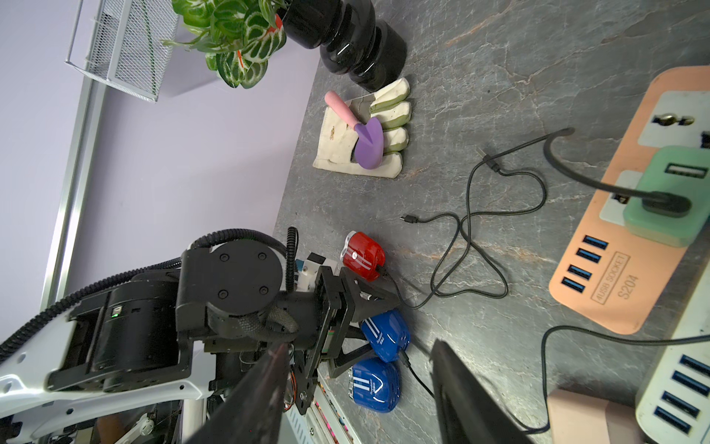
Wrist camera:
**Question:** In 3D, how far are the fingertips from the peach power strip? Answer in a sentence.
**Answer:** The peach power strip is 7.0 inches away.

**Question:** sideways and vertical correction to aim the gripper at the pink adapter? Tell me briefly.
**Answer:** Just 5.8 inches right and 4.0 inches down.

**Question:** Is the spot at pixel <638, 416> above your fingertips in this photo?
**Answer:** No.

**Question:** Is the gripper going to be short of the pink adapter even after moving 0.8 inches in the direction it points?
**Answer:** yes

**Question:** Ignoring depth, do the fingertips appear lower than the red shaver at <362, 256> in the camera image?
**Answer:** Yes.

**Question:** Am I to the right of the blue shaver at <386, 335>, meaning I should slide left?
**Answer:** no

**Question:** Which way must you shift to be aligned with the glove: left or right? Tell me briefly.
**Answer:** Looks like left.

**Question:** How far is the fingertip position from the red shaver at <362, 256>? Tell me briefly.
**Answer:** 9.9 inches from the fingertips.

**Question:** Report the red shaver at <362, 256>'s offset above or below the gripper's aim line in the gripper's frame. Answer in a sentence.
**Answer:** Go 4.5 inches down.

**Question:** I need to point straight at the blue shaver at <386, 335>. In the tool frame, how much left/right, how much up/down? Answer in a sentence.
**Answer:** It's 1.3 inches right and 6.0 inches down.

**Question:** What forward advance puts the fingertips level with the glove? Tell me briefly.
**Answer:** Close to 16.1 inches.

